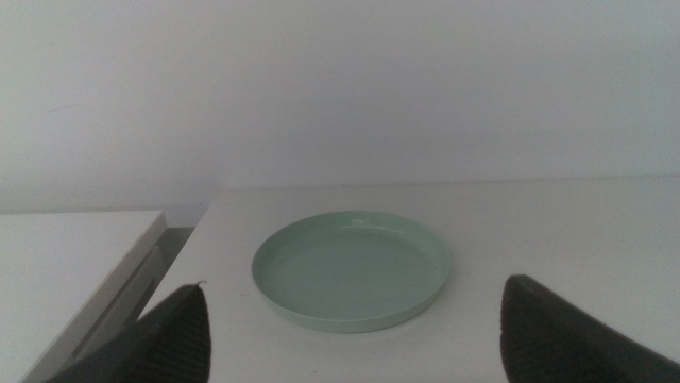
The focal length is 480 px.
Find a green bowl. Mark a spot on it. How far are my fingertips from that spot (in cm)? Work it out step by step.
Where the fingertips would meet: at (360, 309), depth ≈ 11.9 cm
Green bowl: at (353, 266), depth ≈ 46.3 cm
Ahead = object depth - fingertip depth = 46.3 - 11.9 = 34.4 cm
Right of the fingertips ≈ 0.4 cm
Down from the fingertips ≈ 4.1 cm
Straight-line distance = sqrt(ahead^2 + right^2 + down^2) = sqrt(34.4^2 + 0.4^2 + 4.1^2) = 34.6 cm
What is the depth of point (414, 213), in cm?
56.4
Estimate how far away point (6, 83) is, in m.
0.598
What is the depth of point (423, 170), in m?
0.632
